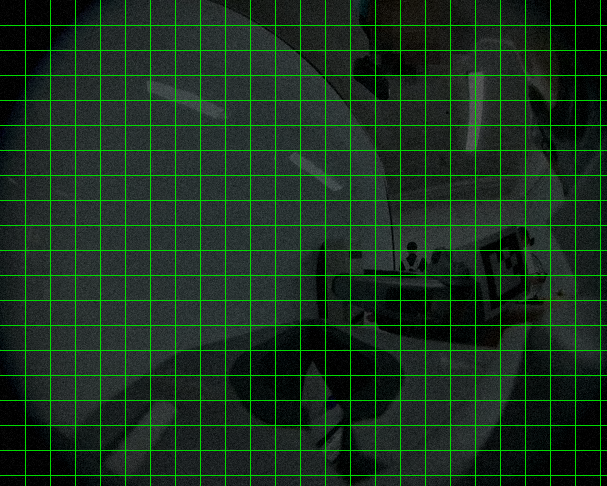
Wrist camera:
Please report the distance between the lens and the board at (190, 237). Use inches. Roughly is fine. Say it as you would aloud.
Four inches
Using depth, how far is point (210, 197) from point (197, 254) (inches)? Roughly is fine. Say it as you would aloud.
Two inches
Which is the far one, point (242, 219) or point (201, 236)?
Point (242, 219)
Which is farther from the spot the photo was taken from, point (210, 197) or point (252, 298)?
Point (252, 298)
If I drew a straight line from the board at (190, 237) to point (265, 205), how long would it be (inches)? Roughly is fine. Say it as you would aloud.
Three inches
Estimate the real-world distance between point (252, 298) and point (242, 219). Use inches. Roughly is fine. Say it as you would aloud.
Three inches
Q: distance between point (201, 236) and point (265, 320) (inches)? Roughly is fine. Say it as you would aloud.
Four inches
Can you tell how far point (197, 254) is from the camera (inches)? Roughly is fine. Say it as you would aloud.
Four inches
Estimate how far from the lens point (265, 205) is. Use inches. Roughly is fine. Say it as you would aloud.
Six inches
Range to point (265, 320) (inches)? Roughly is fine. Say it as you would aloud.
Five inches
